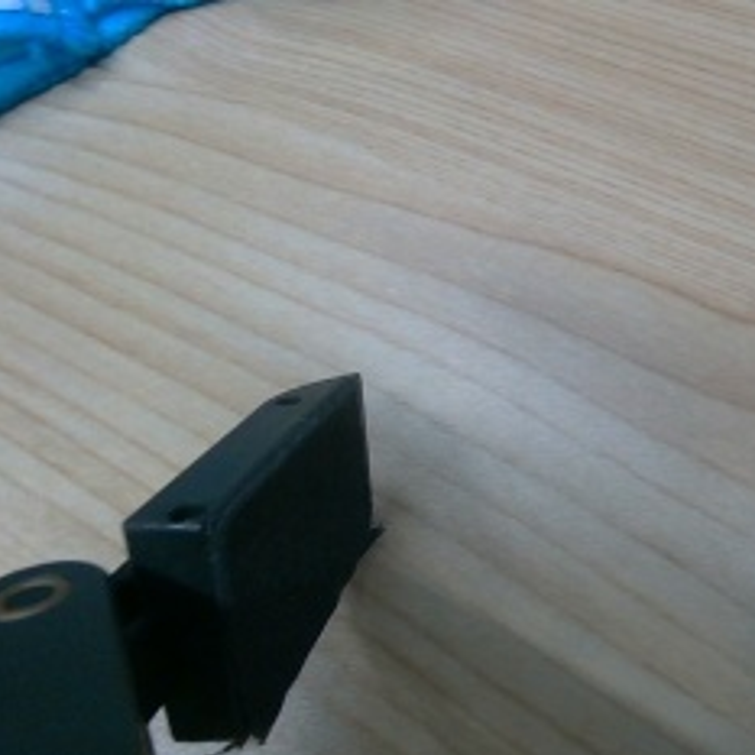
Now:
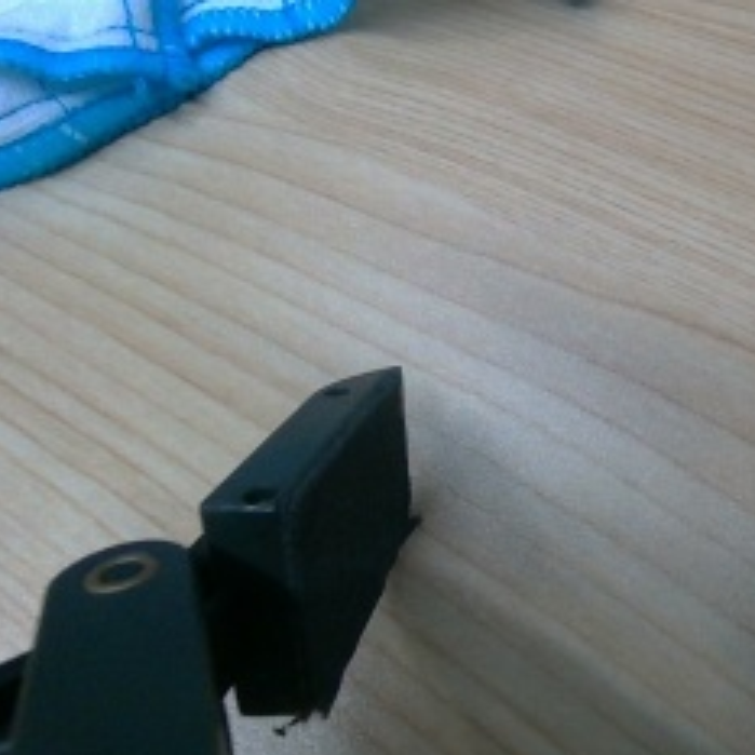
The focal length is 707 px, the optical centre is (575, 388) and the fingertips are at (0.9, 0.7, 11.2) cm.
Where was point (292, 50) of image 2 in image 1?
[196, 14]
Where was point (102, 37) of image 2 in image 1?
out of view
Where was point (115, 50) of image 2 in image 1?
[4, 13]
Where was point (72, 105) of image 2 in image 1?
out of view
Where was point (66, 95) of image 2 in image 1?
out of view
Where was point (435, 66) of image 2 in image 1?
[341, 24]
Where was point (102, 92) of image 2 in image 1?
out of view
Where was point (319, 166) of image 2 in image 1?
[223, 126]
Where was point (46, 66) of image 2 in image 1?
out of view
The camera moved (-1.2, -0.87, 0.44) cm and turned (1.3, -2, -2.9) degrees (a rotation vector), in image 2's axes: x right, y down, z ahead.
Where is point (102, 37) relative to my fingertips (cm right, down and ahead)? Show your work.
Same point in image 1: out of view, so can't triangulate
Depth by eye ≈ 13.5 cm
Right of the camera ≈ -9.2 cm
Down from the camera ≈ -6.8 cm
Offset = (right, down, depth) − fingertips = (-9.2, -6.8, 13.5) − (0.9, 0.7, 11.2) = (-10.1, -7.5, 2.3) cm
Would the fingertips close on that exact spot? no
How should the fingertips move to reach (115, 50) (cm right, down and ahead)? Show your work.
Same point in image 1: (4, 13)
Lens distortion: small
With the camera's turn undone = (4, 13) rotated by (-1.3, 2, 2.9) degrees = (68, 16)
Disparity in x = 68 − 115 = -47 px
Pixels from centre = 68 − 575 = -507 px
Depth = (focal length × move right − pixels from centre × move ahead) / disparity = (707 × (-1.2) − (-507) × 0.44) / (-47) = (-848.4 − (-223.08)) / (-47) = -625.32 / (-47) = 13.3 cm
Right of the camera ≈ -8.8 cm
Down from the camera ≈ -6.4 cm
Offset = (right, down, depth) − fingertips = (-8.8, -6.4, 13.3) − (0.9, 0.7, 11.2) = (-9.7, -7.1, 2.1) cm
Would the fingertips close on that exact spot? no
